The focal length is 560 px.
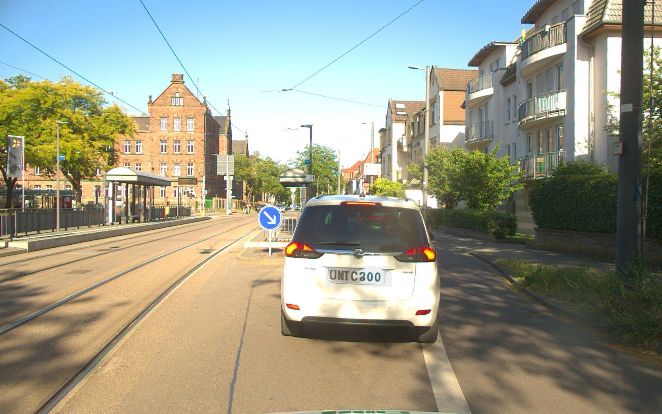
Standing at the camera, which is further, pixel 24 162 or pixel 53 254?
pixel 24 162

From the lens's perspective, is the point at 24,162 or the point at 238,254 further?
the point at 24,162

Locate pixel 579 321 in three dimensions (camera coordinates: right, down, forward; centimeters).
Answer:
(343, 158, 787)

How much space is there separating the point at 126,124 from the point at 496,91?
38.4 metres

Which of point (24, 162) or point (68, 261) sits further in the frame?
point (24, 162)

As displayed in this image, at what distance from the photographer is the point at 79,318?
7462mm

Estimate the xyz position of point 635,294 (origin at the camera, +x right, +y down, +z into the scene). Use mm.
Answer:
(4003, 1161, 7459)

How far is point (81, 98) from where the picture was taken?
183ft

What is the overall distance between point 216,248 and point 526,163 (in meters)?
16.9

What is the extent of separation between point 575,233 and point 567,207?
79 cm

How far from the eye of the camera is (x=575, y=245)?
16.6 metres

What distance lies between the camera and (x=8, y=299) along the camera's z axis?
8923mm

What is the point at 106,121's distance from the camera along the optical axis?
58072mm

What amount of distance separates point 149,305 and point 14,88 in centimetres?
5810

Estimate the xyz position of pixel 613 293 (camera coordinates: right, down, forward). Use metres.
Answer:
(3.90, 1.21, 7.84)

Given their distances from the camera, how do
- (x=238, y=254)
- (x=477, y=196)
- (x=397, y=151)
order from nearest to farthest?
(x=238, y=254) < (x=477, y=196) < (x=397, y=151)

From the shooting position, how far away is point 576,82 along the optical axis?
81.9ft

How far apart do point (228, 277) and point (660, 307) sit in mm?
8099

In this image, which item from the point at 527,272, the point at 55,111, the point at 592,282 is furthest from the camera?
the point at 55,111

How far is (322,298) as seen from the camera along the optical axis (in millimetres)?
5858

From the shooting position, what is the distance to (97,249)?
722 inches

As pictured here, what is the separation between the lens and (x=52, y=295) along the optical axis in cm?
936

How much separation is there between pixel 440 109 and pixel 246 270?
131 ft
